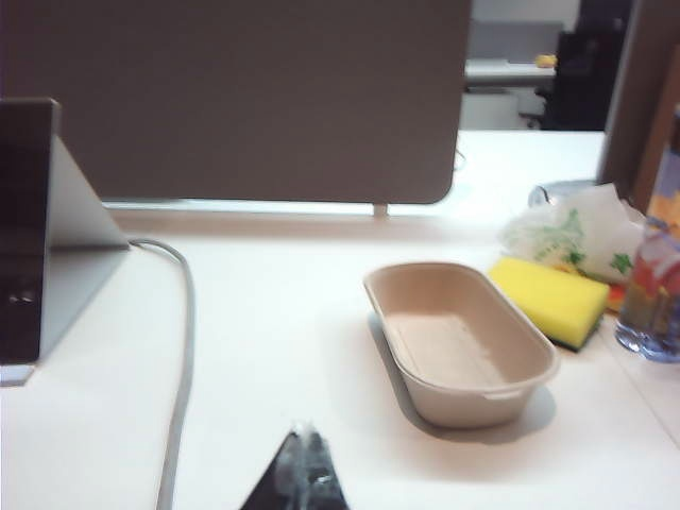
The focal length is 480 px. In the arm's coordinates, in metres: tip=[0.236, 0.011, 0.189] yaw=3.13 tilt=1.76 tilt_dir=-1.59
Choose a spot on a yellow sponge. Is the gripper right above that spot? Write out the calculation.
Yellow sponge: at (547, 301)
Spot straight below the gripper: below the image
Gap right in the image ≈ 0.170 m
Gap up in the image ≈ 0.302 m
Image right, in the arm's axes = (cos(yaw), sin(yaw)) = (cos(3.13), sin(3.13)) = (-1.000, 0.012)
Image up, in the arm's axes = (-sin(yaw), cos(yaw)) = (-0.012, -1.000)
Move = gap right × image right + gap up × image up = 0.170 × (-1.000, 0.012) + 0.302 × (-0.012, -1.000) = (-0.174, -0.300) m
Goal = tip + move = (0.236, 0.011) + (-0.174, -0.300) = (0.062, -0.289) m
Distance to move = √((-0.174)² + (-0.300)²) = 0.347 m
Lined up (within 0.02 m)? 0.347 ≥ 0.02, so no
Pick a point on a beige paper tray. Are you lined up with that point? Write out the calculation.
Beige paper tray: at (462, 344)
Spot straight below the gripper: below the image
Gap right in the image ≈ 0.095 m
Gap up in the image ≈ 0.284 m
Image right, in the arm's axes = (cos(yaw), sin(yaw)) = (cos(3.13), sin(3.13)) = (-1.000, 0.012)
Image up, in the arm's axes = (-sin(yaw), cos(yaw)) = (-0.012, -1.000)
Move = gap right × image right + gap up × image up = 0.095 × (-1.000, 0.012) + 0.284 × (-0.012, -1.000) = (-0.098, -0.283) m
Goal = tip + move = (0.236, 0.011) + (-0.098, -0.283) = (0.138, -0.272) m
Distance to move = √((-0.098)² + (-0.283)²) = 0.299 m
Lined up (within 0.02 m)? 0.299 ≥ 0.02, so no
